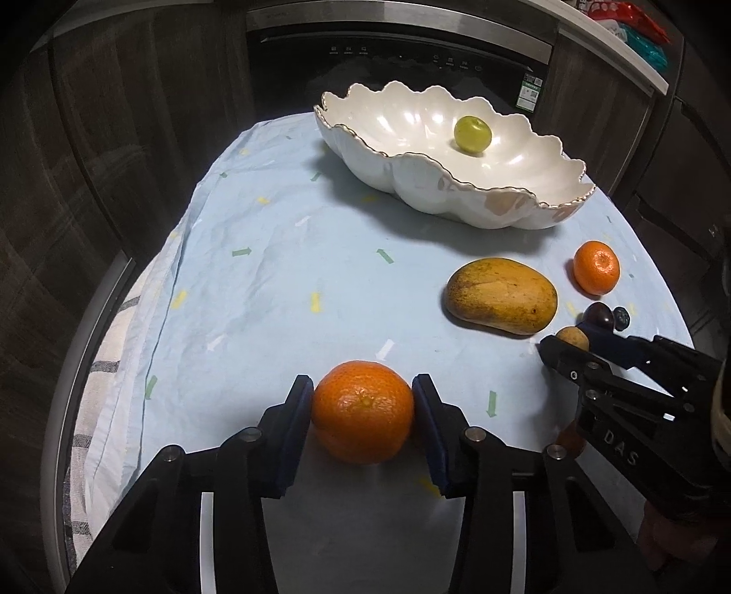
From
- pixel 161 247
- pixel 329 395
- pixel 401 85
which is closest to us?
pixel 329 395

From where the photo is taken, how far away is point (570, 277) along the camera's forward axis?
0.195m

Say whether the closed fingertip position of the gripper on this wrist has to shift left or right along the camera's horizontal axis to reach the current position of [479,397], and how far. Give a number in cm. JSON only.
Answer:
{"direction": "right", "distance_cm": 6.3}

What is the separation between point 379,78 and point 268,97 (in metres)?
0.225

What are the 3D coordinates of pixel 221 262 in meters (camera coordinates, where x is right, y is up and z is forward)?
(-0.099, 0.034, 0.178)

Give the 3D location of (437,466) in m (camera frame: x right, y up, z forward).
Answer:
(0.022, -0.047, 0.073)

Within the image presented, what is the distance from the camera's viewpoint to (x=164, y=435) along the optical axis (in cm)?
11.2

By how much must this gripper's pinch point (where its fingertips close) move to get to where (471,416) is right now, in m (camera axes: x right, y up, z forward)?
(0.057, -0.020, 0.001)

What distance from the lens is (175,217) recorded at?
359 millimetres

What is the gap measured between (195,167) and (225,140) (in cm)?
12.5

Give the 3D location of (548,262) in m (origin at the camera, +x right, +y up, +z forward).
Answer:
(0.161, 0.042, 0.202)

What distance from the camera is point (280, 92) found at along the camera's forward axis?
1.382ft

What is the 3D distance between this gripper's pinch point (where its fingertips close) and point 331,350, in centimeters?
2.9

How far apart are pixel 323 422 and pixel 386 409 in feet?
0.081

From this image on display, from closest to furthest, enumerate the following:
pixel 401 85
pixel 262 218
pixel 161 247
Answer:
pixel 262 218, pixel 401 85, pixel 161 247

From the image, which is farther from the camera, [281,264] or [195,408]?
[281,264]

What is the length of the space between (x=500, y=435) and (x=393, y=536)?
7.5 cm

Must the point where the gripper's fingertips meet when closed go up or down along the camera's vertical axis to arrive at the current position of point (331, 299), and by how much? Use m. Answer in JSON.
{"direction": "up", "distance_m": 0.041}

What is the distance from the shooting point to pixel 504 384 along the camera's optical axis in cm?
14.2

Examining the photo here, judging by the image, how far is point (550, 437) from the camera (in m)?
0.122

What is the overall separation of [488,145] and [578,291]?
203 millimetres

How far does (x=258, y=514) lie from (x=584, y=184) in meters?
0.313

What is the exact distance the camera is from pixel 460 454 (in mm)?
71

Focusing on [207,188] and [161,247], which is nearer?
[207,188]

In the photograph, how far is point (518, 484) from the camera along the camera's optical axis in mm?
62

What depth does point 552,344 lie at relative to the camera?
142 millimetres

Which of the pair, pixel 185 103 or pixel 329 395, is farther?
pixel 185 103
